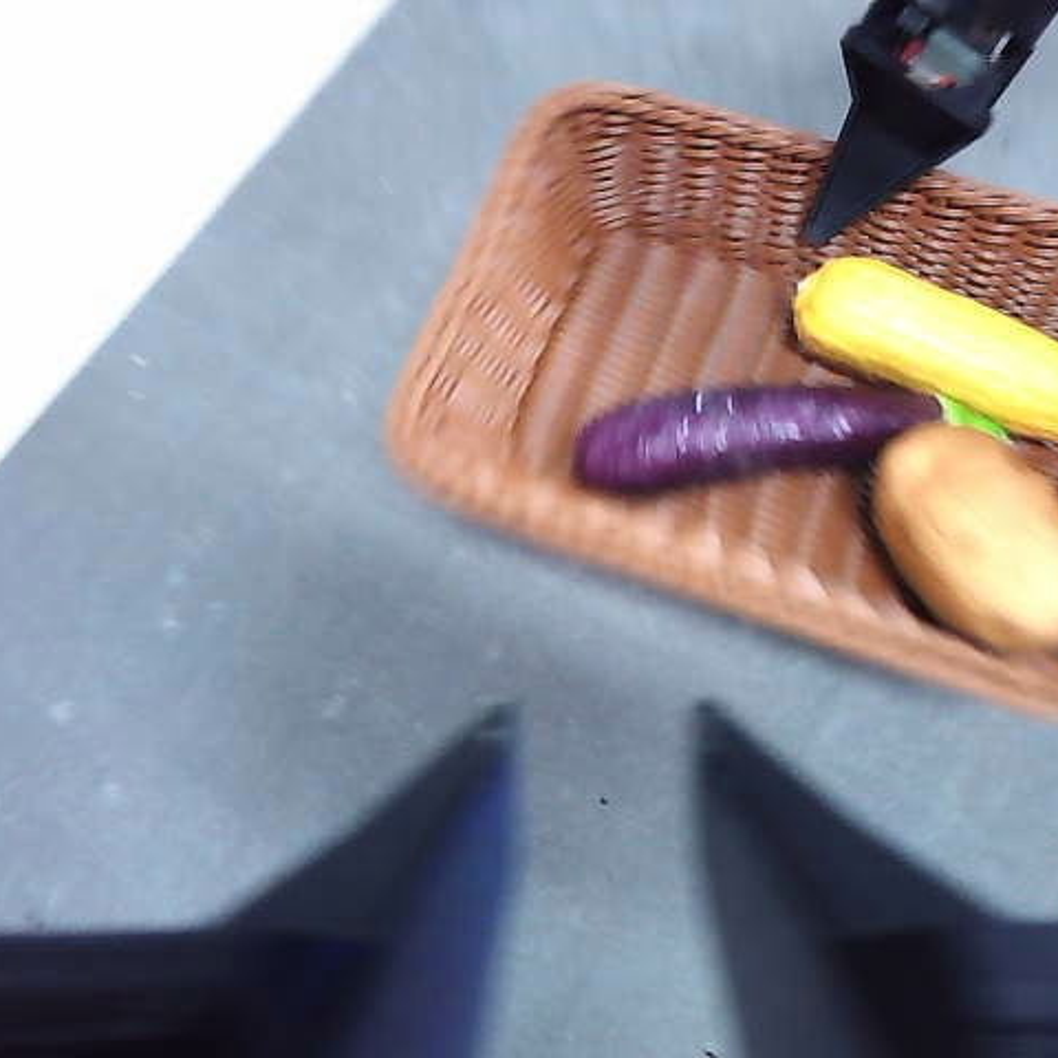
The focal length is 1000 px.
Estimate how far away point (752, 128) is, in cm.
45.1
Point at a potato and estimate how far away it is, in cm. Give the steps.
Location: (986, 536)
Opposite edges: (911, 430), (1057, 650)
Size in the image = √((1057 − 911)² + (650 − 430)²) = 264 px
Physical size ≈ 10.8 cm
Depth = focal length × physical size / size in the image = 1000 × 10.8 / 264 = 40.9 cm
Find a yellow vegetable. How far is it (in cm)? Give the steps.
Location: (957, 351)
Opposite edges: (939, 401), (984, 305)
Size in the image = √((984 − 939)² + (401 − 305)²) = 106 px
Physical size ≈ 4.6 cm
Depth = focal length × physical size / size in the image = 1000 × 4.6 / 106 = 43.4 cm
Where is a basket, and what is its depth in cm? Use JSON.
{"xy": [521, 351], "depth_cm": 49.6}
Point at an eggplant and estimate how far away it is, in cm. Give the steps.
Location: (741, 435)
Opposite edges: (574, 457), (938, 405)
Size in the image = √((938 − 574)² + (457 − 405)²) = 368 px
Physical size ≈ 16.5 cm
Depth = focal length × physical size / size in the image = 1000 × 16.5 / 368 = 44.8 cm
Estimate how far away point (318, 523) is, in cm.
62.2
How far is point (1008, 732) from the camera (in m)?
0.471
